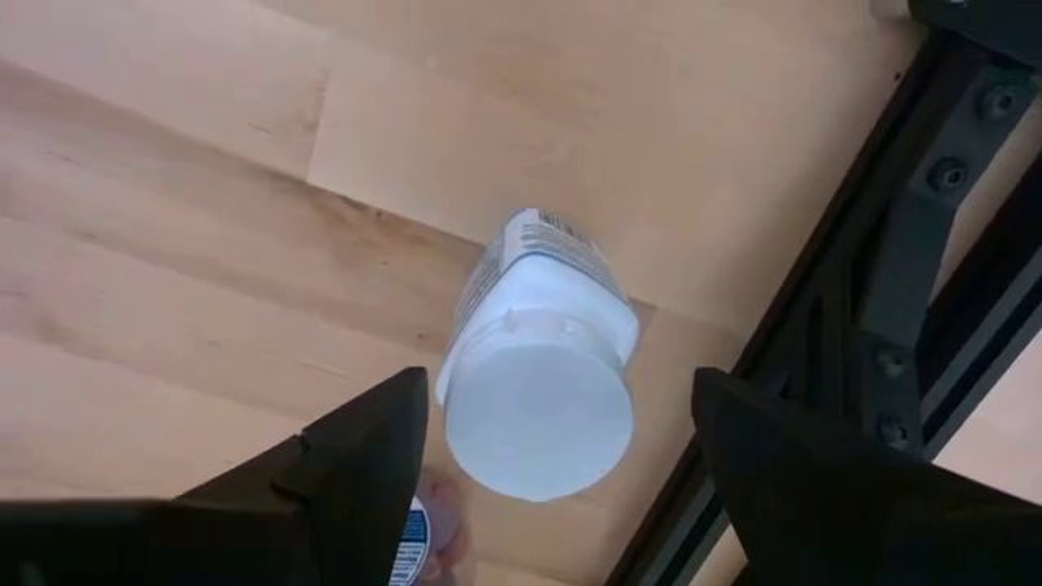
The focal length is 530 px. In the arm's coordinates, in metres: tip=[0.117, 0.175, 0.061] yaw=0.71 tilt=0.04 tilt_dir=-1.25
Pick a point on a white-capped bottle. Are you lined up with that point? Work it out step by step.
White-capped bottle: pixel (529, 375)
Where the gripper would land: (567, 388)
Offset right in the picture ~ -0.007 m
Offset up in the picture ~ 0.004 m
Picture right, in the arm's axes = (cos(yaw), sin(yaw)) = (cos(0.71), sin(0.71)) = (0.758, 0.652)
Picture up, in the arm's axes = (-sin(yaw), cos(yaw)) = (-0.652, 0.758)
Move = offset right * picture right + offset up * picture up = -0.007 * (0.758, 0.652) + 0.004 * (-0.652, 0.758) = (-0.008, -0.002) m
Goal = tip + move = (0.117, 0.175) + (-0.008, -0.002) = (0.109, 0.173) m
Distance to move = sqrt((-0.008)**2 + (-0.002)**2) = 0.008 m
Lined up (within 0.02 m)? 0.008 < 0.02, so yes
